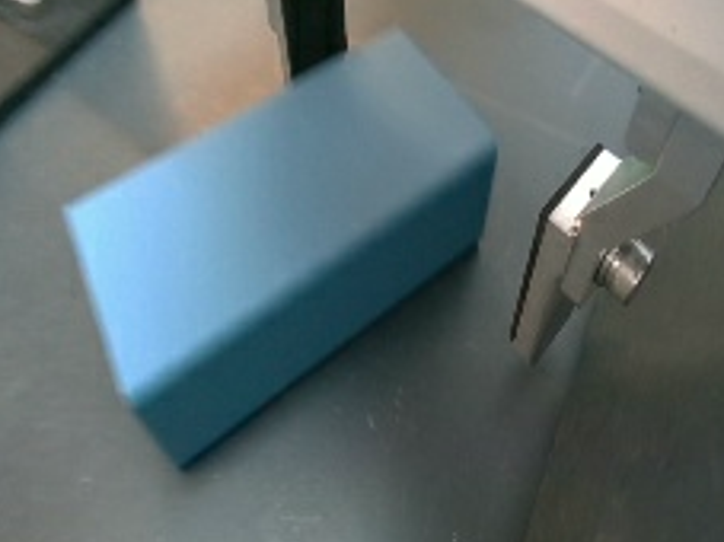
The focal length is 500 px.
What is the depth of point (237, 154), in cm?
13.0
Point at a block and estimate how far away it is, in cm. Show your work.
Location: (224, 266)
Opposite edges: (107, 351), (451, 88)
Span in pixels = sqrt((451 - 107)^2 + (351 - 88)^2) = 433 px
Real span ≈ 10.0 cm
Distance from the camera = focal length * real span / span in pixels = 500 * 10.0 / 433 = 11.5 cm
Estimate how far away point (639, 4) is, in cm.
6.1
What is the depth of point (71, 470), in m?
0.13
